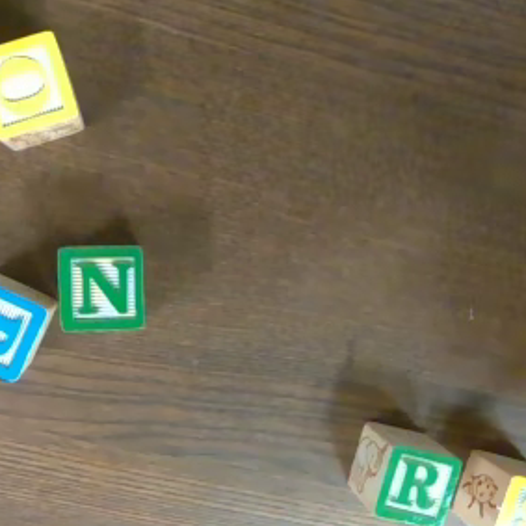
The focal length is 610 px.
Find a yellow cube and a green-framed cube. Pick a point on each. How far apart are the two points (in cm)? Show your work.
Yellow cube: pixel (19, 69), depth ≈ 20.6 cm
Green-framed cube: pixel (101, 270), depth ≈ 21.6 cm
Difference in the image plane ≈ 7.3 cm
Depth difference = 21.6 - 20.6 = 1.0 cm
Total distance = sqrt(difference in the image plane^2 + depth difference^2) = sqrt(7.3^2 + 1.0^2) = 7.4 cm
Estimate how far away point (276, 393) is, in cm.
25.9
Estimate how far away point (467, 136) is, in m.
0.255
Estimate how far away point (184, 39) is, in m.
0.240
